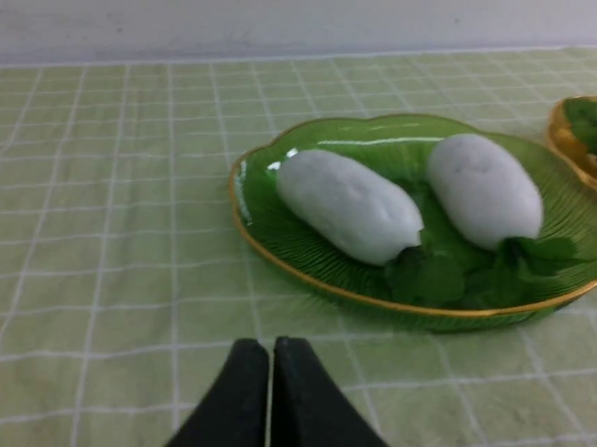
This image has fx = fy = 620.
camera range to the point at (453, 335) (inches) ... 14.0
d(the point at (183, 400), the point at (3, 159)) (inches) ... 12.5
nearer of the point at (3, 159) and the point at (154, 445) ... point at (154, 445)
the point at (159, 82) distance to camera (inches) ... 26.3
distance between the point at (453, 335) and the point at (524, 382) (inches) ... 1.7
the point at (183, 400) distance to camera (inches) ... 12.2
